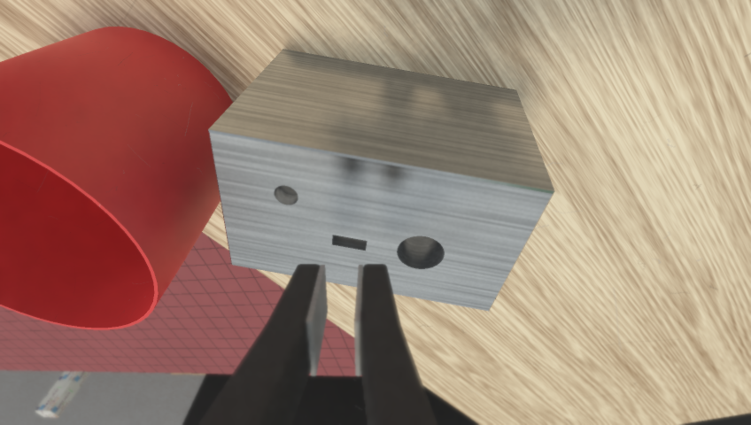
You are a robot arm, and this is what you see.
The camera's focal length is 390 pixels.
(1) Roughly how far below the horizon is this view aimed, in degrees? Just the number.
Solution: 49
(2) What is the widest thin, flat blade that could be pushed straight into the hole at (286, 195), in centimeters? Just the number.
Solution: 0.7
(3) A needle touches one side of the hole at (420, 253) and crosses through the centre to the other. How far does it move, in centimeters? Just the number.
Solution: 1.4
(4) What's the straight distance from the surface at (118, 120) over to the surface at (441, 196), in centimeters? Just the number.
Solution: 9.1
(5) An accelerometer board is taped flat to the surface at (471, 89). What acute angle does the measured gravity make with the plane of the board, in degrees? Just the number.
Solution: 0
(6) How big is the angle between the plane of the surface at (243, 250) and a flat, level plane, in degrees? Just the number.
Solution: 0
